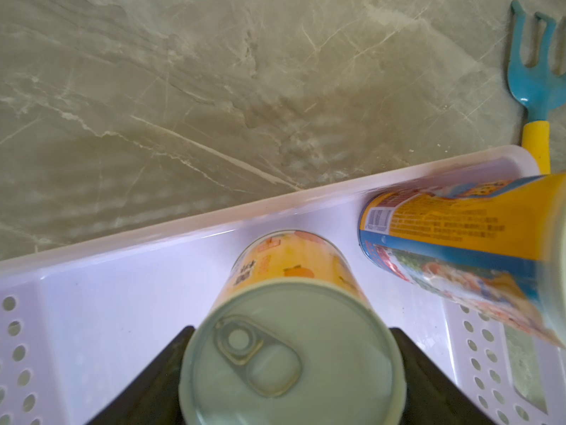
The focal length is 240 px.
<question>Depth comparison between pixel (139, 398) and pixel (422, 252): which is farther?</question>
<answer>pixel (422, 252)</answer>
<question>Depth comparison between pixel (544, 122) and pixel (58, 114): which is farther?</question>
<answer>pixel (544, 122)</answer>
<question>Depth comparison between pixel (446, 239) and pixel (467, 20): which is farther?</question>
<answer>pixel (467, 20)</answer>
